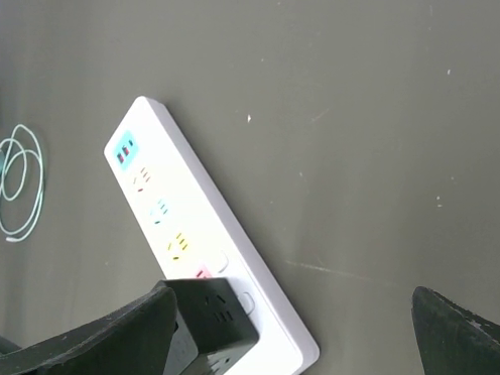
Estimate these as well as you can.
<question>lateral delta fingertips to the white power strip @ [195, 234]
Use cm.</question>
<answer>8.6 cm to the left</answer>
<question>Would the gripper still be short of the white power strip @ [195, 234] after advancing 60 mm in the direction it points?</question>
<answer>yep</answer>
